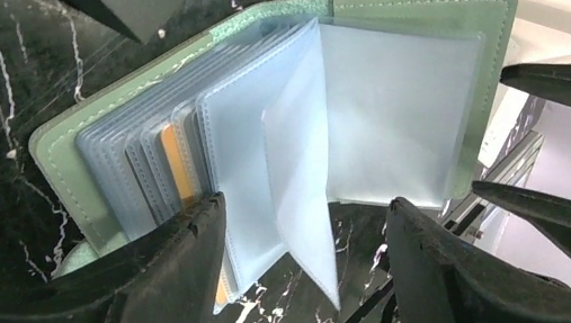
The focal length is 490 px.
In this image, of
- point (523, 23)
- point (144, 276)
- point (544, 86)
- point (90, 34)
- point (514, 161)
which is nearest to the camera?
point (144, 276)

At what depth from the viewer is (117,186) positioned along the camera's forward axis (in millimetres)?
128

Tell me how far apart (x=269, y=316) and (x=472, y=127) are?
0.152 meters

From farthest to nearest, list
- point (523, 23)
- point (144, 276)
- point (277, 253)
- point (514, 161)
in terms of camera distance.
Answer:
point (514, 161), point (523, 23), point (277, 253), point (144, 276)

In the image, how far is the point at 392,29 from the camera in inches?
5.90

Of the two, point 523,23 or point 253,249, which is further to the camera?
point 523,23

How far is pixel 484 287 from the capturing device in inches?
3.00

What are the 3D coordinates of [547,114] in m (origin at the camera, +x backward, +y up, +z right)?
(-0.643, 0.065, 0.359)

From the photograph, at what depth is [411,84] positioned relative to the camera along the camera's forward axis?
16.0 centimetres

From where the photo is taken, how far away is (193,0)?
13.6 centimetres

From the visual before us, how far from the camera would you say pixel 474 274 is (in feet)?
0.275

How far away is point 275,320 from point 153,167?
16.8 centimetres

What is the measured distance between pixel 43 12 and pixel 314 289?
227 mm

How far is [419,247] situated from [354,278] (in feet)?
0.795

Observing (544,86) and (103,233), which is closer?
(103,233)

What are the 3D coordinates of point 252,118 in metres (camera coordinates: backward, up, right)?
(-0.145, 0.013, -0.009)

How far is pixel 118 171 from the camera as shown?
0.411 feet

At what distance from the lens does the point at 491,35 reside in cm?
14.6

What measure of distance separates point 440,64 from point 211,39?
0.239 ft

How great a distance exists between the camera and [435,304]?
3.61 inches

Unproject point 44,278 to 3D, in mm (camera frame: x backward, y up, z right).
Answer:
(-141, -33, -67)

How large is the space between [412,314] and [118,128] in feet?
0.271
